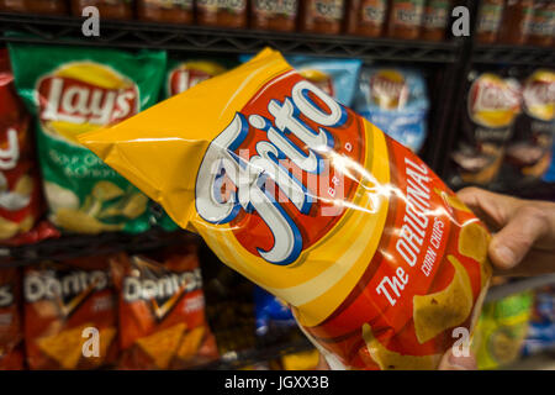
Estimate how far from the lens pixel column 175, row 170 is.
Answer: 21.5 inches
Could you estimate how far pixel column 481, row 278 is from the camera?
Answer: 23.8 inches
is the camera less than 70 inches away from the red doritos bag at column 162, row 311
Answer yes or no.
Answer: yes
